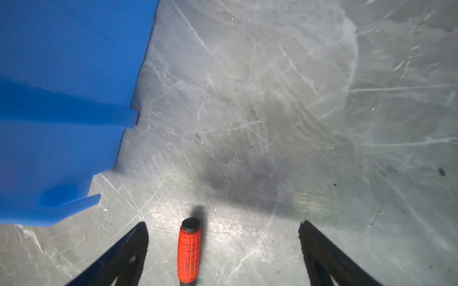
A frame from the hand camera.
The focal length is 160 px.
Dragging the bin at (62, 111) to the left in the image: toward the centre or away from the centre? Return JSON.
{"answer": "away from the centre"}
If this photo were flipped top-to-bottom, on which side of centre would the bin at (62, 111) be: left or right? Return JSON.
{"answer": "left"}
